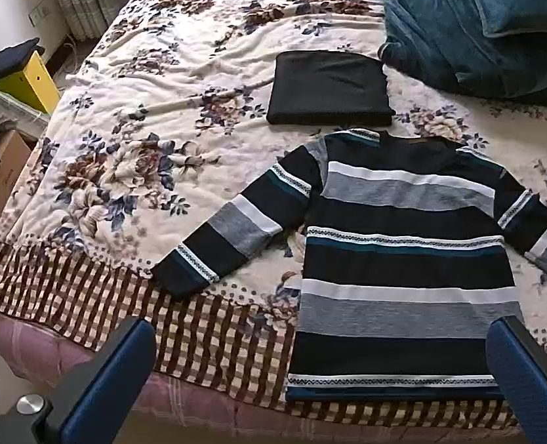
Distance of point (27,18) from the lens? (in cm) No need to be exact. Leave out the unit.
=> 177
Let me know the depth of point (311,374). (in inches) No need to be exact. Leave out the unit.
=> 26
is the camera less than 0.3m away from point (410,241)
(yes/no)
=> no
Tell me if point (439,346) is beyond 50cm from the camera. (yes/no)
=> yes
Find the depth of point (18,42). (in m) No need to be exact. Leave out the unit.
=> 1.75
